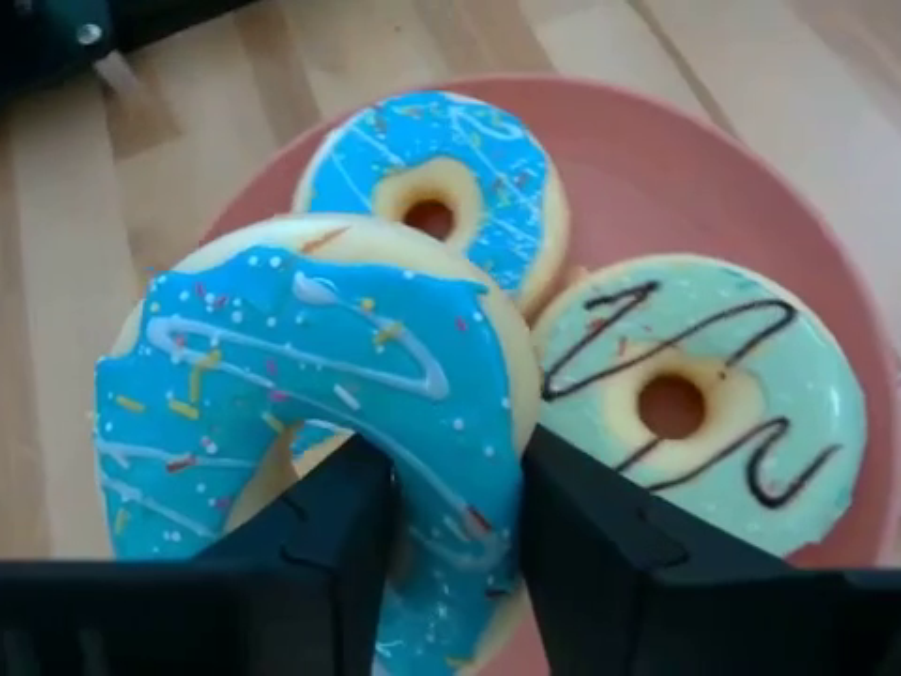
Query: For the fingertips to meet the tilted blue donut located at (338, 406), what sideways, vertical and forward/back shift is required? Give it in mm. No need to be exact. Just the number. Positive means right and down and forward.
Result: (-19, -17, -16)
